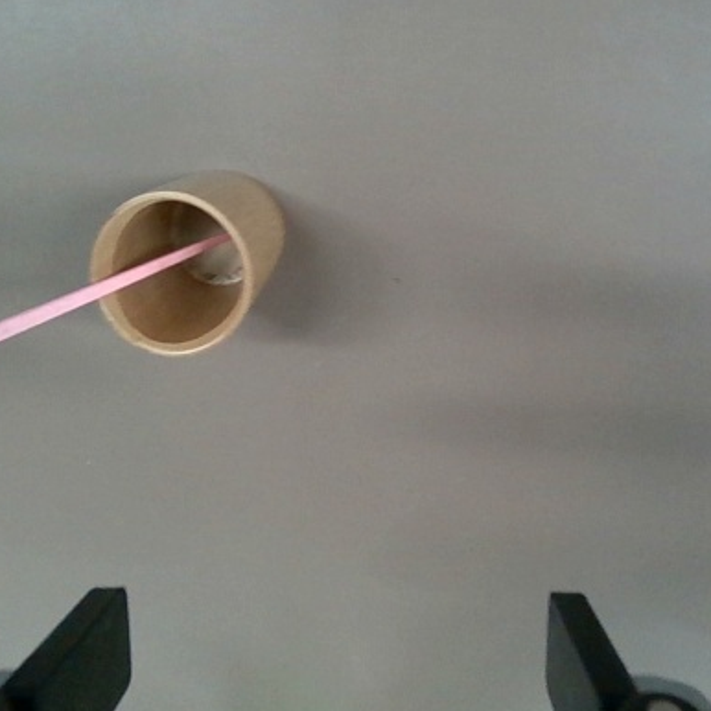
Query: Where does the brown cup located at (255,233) sit, left or right, with respect to the gripper?
Result: Left
Query: How far would my fingertips travel in a straight line to get to the chopstick located at (58,308)?
Result: 21.1 cm
Query: Please report the up or down distance, in the wrist camera image, between the gripper's pointing line and the brown cup located at (255,233).
Result: Up: 9.6 cm
